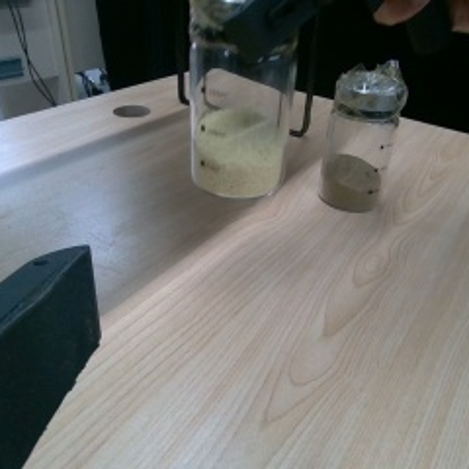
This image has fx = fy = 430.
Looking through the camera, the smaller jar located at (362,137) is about 46.6 cm away.
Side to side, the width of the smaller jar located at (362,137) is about 7.1 cm.
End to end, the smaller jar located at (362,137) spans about 16.1 cm.
